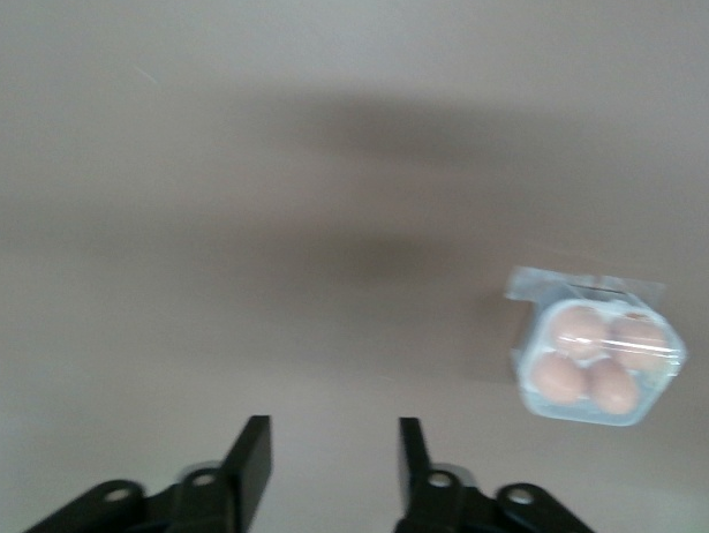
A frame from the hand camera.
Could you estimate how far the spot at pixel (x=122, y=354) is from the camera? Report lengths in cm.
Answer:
Around 40.8 centimeters
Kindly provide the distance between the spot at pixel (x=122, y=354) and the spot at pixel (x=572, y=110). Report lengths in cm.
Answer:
Around 42.2 centimeters
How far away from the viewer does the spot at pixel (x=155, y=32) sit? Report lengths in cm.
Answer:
Around 29.0 centimeters
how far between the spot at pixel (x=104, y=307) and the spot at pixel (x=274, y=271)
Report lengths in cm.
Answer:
Around 15.4 centimeters
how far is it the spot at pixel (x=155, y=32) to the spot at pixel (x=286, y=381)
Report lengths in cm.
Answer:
Around 29.7 centimeters
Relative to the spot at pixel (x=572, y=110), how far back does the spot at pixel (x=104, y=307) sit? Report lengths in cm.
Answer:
Around 7.6 centimeters
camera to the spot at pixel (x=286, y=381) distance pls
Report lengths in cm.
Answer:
Around 42.0 centimeters
